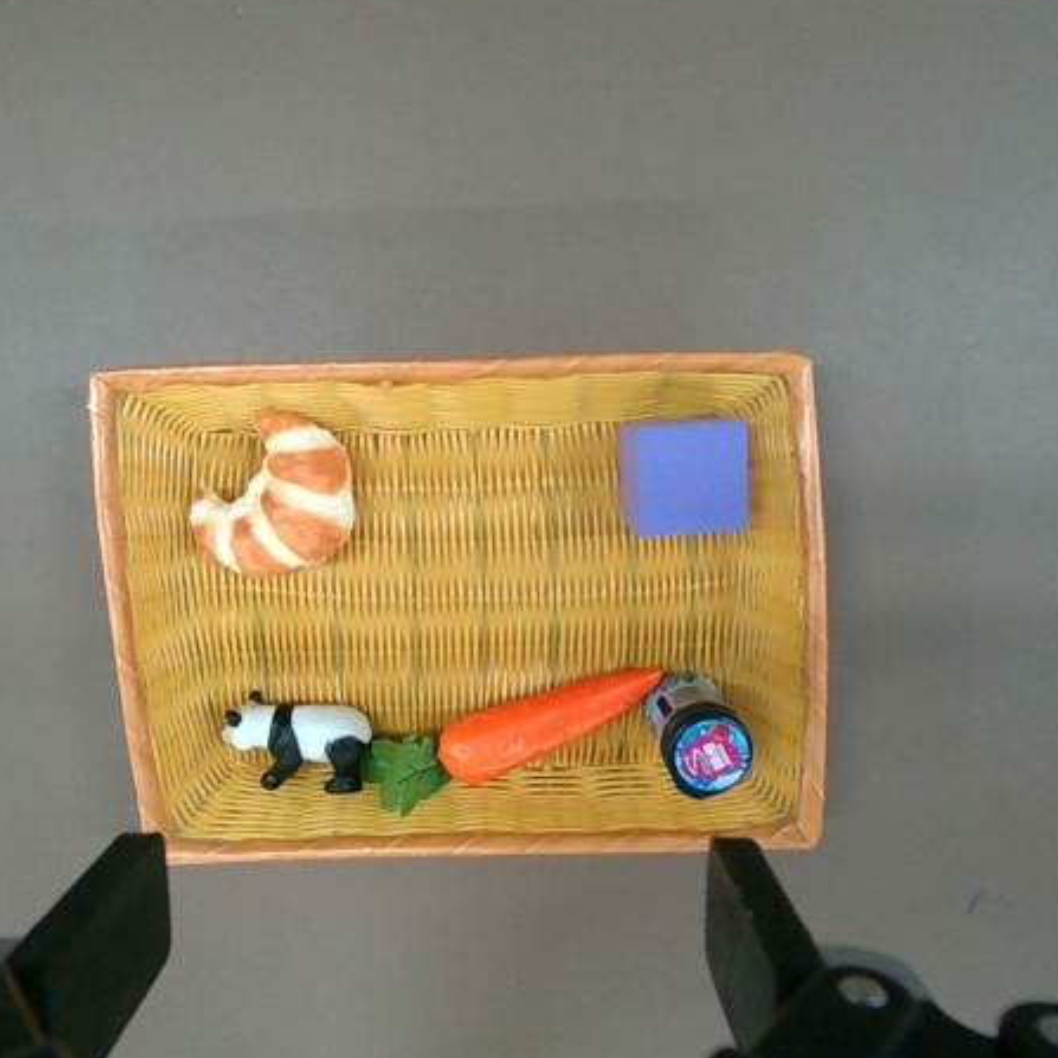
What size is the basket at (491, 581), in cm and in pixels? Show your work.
Real span ≈ 39.7 cm
Opposite edges: (111, 618), (825, 597)
Span in the image = √((825 - 111)² + (618 - 597)²) = 714 px
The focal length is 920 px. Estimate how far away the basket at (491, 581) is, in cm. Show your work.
Distance from the camera = focal length × real span / span in the image = 920 × 39.7 / 714 = 51.2 cm
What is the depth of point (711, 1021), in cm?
61.1
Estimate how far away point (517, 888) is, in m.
0.599
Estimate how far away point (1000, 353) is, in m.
0.556
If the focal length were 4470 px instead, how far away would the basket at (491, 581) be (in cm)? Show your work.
Distance from the camera = focal length × real span / span in the image = 4470 × 39.7 / 714 = 248.5 cm
